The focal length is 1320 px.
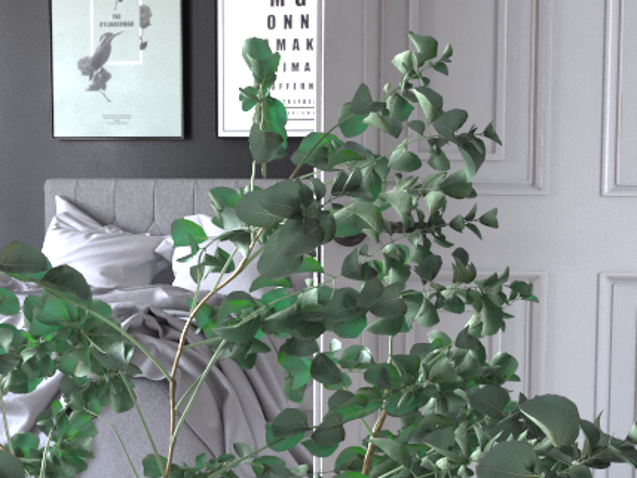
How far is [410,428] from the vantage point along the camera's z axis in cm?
110

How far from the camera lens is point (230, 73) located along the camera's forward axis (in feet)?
24.1

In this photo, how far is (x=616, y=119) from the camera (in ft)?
8.94

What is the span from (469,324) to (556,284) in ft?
5.14

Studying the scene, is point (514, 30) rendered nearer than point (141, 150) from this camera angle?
Yes

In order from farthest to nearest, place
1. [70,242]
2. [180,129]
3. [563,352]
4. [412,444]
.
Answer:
[180,129] > [70,242] > [563,352] > [412,444]

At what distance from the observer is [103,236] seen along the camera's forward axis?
22.9 feet

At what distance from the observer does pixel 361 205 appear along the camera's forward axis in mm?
931

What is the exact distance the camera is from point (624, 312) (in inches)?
107

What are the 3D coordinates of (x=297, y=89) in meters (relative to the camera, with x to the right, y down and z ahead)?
(-0.10, -0.79, 7.24)

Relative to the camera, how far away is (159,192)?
7.34m

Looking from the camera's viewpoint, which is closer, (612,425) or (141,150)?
(612,425)

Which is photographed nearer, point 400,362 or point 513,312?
point 400,362

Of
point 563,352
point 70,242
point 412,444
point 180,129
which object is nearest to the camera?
point 412,444

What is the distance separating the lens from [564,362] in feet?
8.88

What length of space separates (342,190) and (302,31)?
257 inches

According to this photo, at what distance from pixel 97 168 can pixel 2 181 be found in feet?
1.93

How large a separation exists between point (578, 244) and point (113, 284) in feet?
14.3

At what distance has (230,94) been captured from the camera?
289 inches

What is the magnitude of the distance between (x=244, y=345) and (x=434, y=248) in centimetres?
166

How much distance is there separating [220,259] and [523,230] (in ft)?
5.61

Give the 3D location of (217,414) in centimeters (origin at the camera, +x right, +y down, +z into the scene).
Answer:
(-35, 61, 455)

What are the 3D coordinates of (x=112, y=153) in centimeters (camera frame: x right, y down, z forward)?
(-114, -47, 760)
